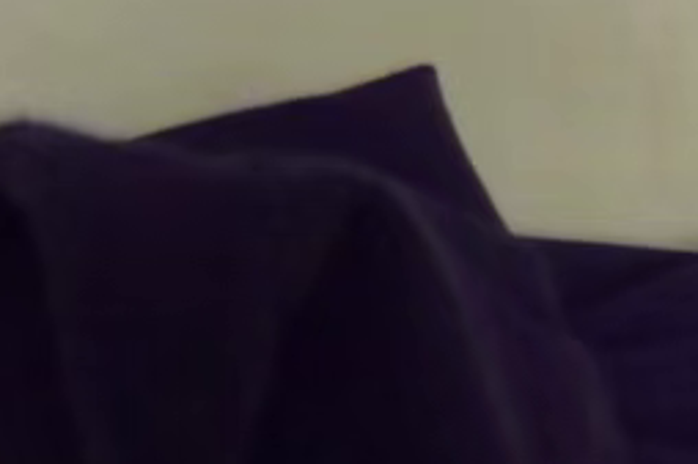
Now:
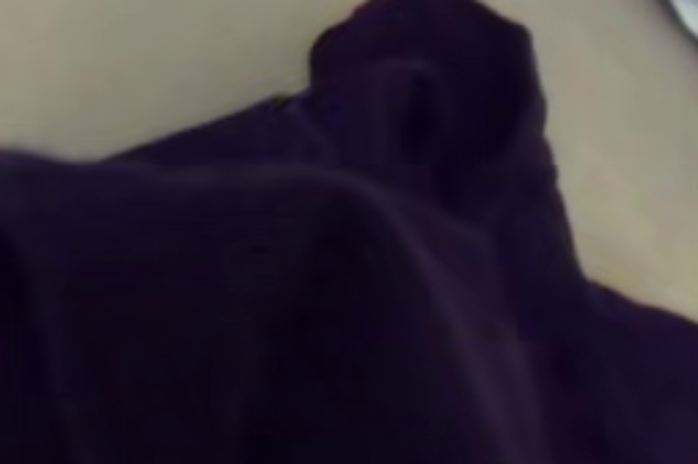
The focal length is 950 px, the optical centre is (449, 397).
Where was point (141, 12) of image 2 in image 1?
out of view
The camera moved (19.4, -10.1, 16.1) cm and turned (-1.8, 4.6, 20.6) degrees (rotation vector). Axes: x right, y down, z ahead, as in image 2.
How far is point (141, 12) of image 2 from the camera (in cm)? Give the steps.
Match in image 1: out of view, so can't triangulate
Depth: about 24.9 cm
